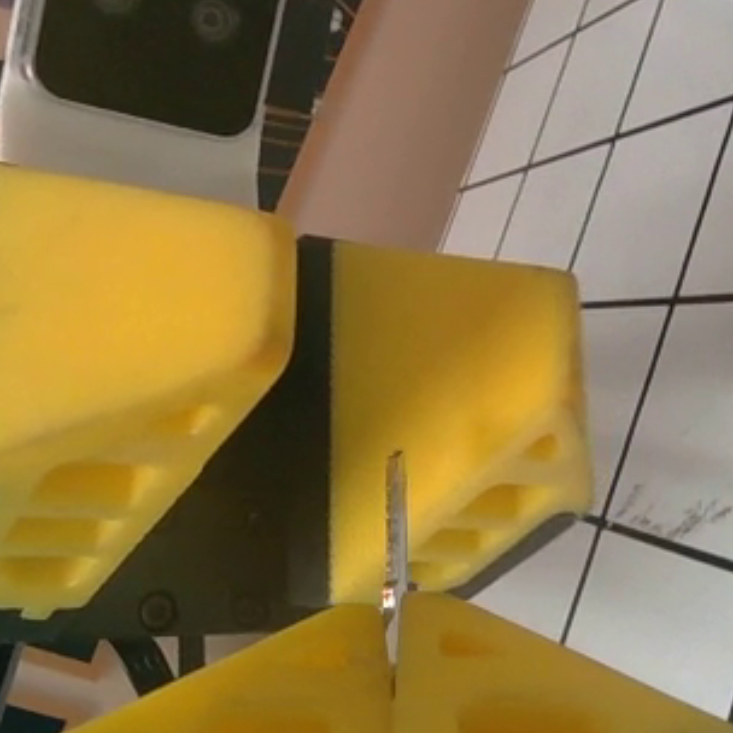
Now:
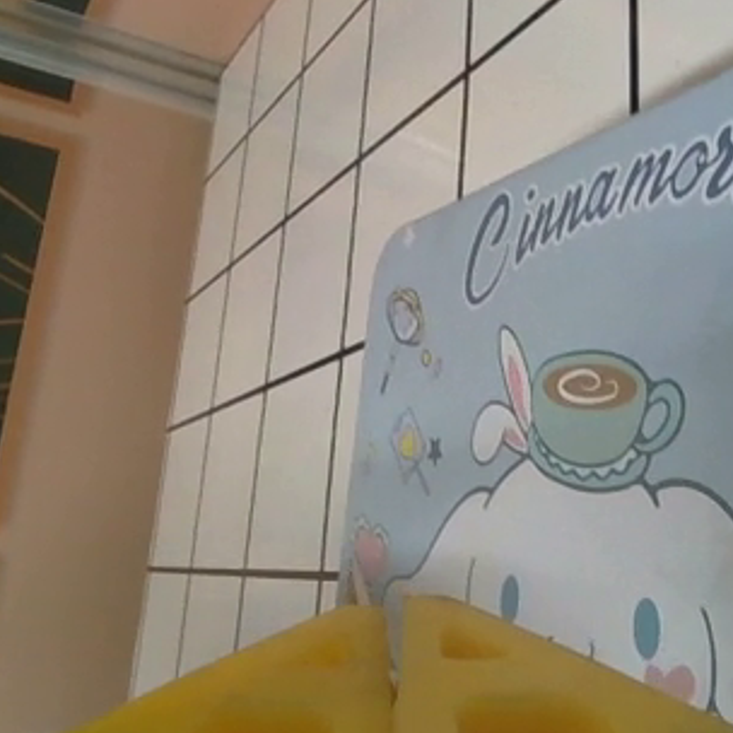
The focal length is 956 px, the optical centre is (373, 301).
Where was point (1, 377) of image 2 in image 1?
[304, 107]
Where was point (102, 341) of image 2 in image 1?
[403, 98]
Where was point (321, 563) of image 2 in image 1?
[675, 290]
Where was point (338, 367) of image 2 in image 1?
[731, 109]
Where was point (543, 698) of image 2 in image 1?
on the gripper
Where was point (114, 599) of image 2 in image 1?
hidden
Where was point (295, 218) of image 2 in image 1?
out of view
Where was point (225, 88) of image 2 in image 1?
out of view
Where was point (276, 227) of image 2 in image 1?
out of view
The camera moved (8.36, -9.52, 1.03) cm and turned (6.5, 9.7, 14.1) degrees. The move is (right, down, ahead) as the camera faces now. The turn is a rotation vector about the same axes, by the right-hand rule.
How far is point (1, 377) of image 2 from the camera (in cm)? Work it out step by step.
In image 1: (304, 107)
Lens distortion: small
Corrected for the turn = (304, 107) rotated by (-6.5, -9.7, -14.1) degrees = (108, 256)
Shift in y = 256 − 377 = -121 px
Pixels from centre = 256 − 301 = -45 px
Depth = (focal length × move down − pixels from centre × move ahead) ÷ shift = (956 × (-9.52) − (-45) × 1.03) ÷ (-121) = (-9101.12 − (-46.35)) ÷ (-121) = -9054.77 ÷ (-121) = 74.8 cm
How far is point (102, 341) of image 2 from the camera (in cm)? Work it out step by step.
In image 1: (403, 98)
Lens distortion: small
Corrected for the turn = (403, 98) rotated by (-6.5, -9.7, -14.1) degrees = (205, 225)
Shift in y = 225 − 341 = -116 px
Pixels from centre = 225 − 301 = -76 px
Depth = (focal length × move down − pixels from centre × move ahead) ÷ shift = (956 × (-9.52) − (-76) × 1.03) ÷ (-116) = (-9101.12 − (-78.28)) ÷ (-116) = -9022.84 ÷ (-116) = 77.8 cm
